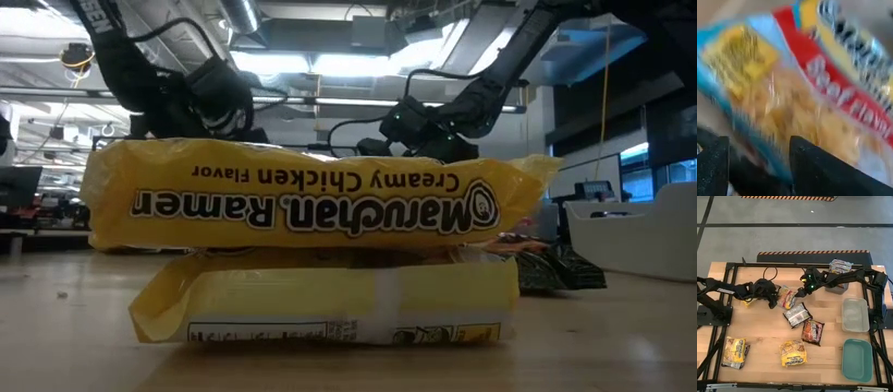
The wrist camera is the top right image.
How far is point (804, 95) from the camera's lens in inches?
5.37

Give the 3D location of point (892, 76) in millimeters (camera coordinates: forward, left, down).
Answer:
(158, -52, -12)

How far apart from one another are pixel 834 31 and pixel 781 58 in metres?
0.038

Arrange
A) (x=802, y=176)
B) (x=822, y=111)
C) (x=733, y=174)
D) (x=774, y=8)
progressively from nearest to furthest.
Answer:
1. (x=802, y=176)
2. (x=733, y=174)
3. (x=822, y=111)
4. (x=774, y=8)

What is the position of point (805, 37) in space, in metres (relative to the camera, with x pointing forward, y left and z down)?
(0.151, -0.005, -0.034)

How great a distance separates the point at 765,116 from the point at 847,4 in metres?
0.147

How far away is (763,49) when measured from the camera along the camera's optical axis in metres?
0.139

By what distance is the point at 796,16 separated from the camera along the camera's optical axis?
0.508 feet

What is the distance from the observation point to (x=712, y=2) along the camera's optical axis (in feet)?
0.645

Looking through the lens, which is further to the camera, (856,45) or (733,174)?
(856,45)

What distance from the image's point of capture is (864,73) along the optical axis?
153 mm

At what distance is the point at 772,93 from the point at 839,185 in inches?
2.81

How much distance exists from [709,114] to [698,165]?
8.7 centimetres

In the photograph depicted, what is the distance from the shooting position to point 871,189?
68 mm

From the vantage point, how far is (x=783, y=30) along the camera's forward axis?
14.8cm

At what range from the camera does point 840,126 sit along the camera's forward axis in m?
0.138

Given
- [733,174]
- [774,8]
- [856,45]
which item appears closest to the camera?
[733,174]

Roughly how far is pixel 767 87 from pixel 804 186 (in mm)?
59

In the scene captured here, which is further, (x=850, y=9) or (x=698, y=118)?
(x=850, y=9)

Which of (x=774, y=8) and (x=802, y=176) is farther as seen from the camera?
(x=774, y=8)

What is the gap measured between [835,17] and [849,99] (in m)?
0.051

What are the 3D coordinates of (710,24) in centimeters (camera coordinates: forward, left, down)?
(18.6, 6.3, -5.6)

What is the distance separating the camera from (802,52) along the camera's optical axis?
0.146 metres
